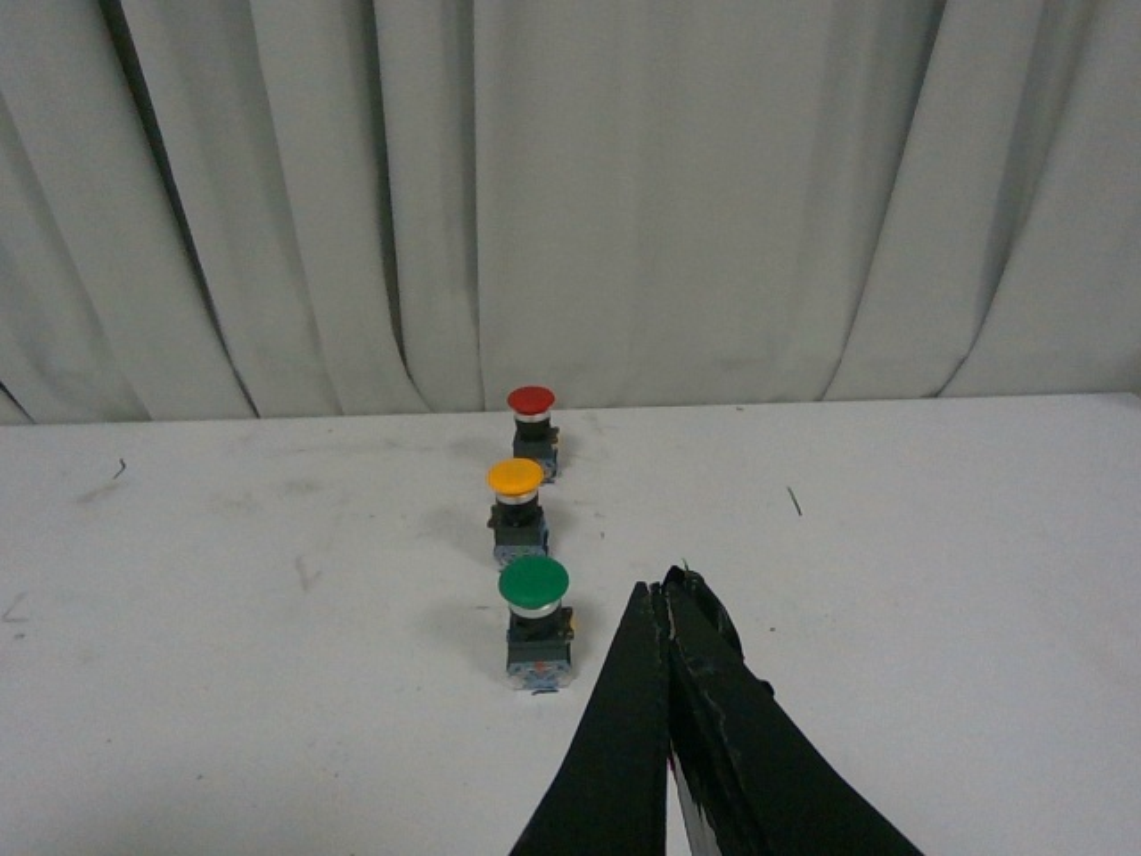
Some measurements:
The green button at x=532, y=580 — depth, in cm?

38.1 centimeters or so.

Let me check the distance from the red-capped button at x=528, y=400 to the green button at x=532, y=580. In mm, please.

Looks like 216 millimeters.

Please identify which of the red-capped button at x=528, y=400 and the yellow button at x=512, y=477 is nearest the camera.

The yellow button is in front.

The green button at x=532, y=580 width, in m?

Around 0.036 meters across.

